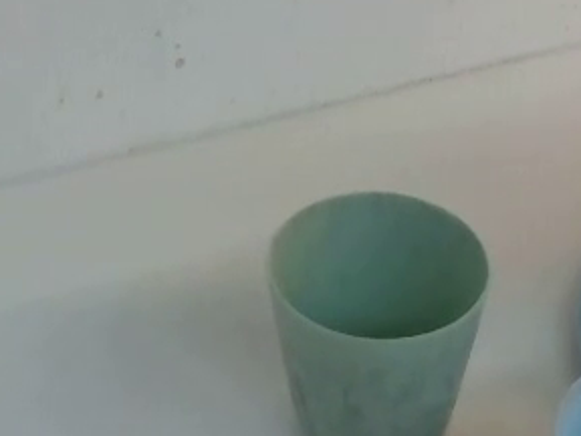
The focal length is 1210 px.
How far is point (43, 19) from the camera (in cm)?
58.7
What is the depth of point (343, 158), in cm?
64.8
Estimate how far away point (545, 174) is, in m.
0.63
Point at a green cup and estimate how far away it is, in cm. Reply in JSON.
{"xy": [378, 275], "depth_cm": 48.9}
